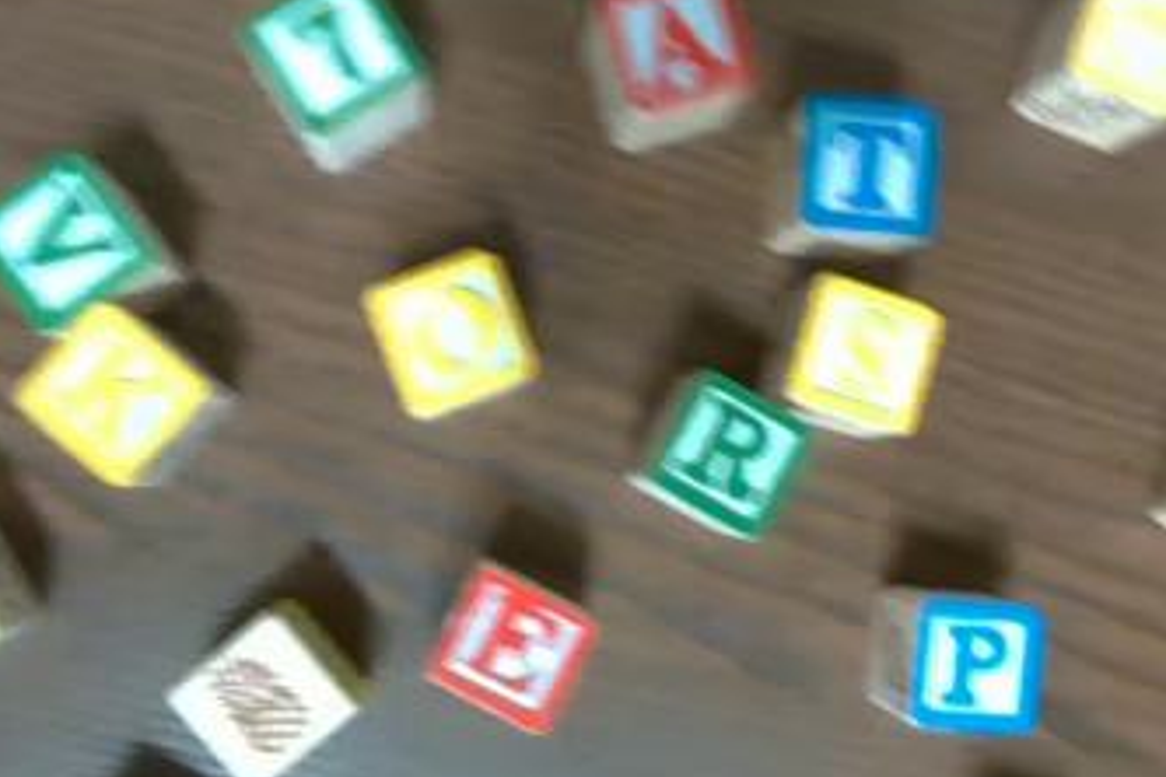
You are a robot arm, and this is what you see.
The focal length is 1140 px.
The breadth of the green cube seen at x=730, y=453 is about 3.3 cm.
